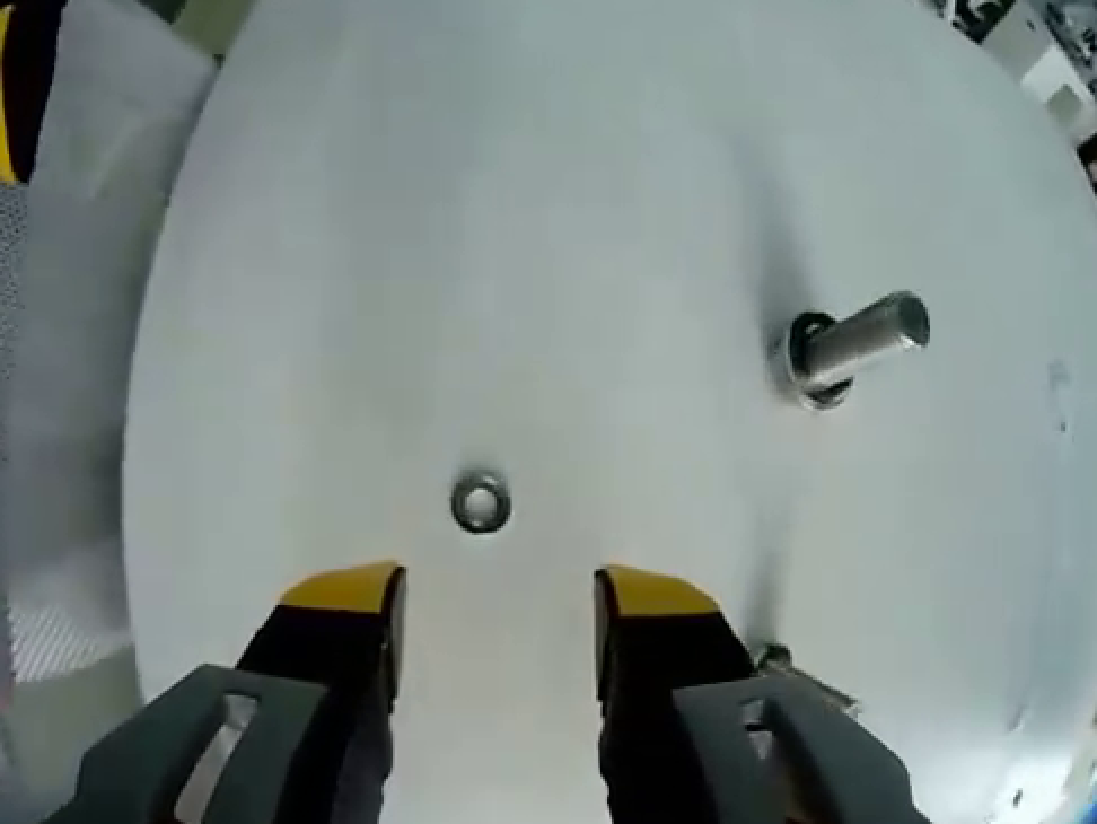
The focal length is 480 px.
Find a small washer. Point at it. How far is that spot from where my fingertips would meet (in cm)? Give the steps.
Where the fingertips would meet: pixel (494, 580), depth ≈ 12.5 cm
Small washer: pixel (477, 497), depth ≈ 15.5 cm
Forward = object depth - fingertip depth = 15.5 - 12.5 = 3.0 cm
Right of the fingertips ≈ -0.5 cm
Down from the fingertips ≈ -1.6 cm
Total distance = √(forward² + right² + down²) = √(3.0² + (-0.5)² + (-1.6)²) = 3.4 cm
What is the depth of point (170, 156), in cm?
20.2
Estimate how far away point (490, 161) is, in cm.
18.7
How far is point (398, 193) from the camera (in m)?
0.185
